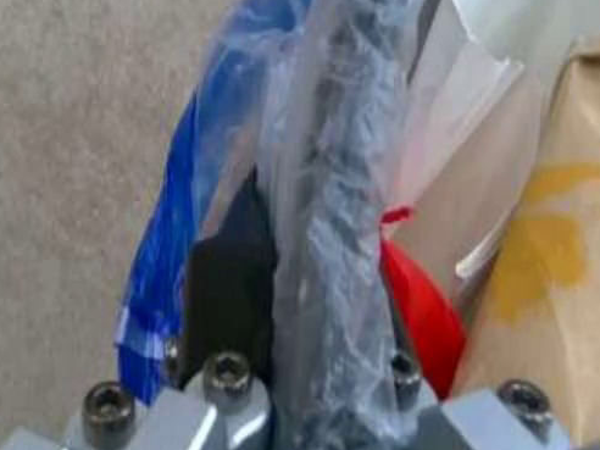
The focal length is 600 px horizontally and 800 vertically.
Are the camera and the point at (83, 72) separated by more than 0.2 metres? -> Yep.
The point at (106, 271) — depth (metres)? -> Approx. 0.503 metres.
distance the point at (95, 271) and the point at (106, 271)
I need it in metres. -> Approx. 0.010 metres.
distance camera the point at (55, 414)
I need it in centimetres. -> Approx. 43.8 centimetres.
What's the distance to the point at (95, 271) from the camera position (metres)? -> Approx. 0.497 metres.
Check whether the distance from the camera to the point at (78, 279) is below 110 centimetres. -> Yep.
